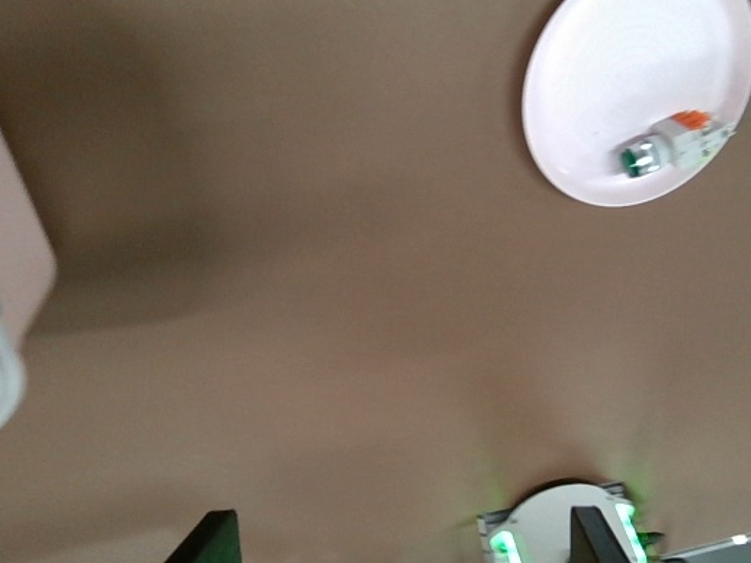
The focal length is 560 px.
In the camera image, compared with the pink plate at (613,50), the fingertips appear lower.
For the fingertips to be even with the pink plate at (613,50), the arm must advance 0.283 m.
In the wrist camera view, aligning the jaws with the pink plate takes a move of 0.143 m right and 0.227 m up.
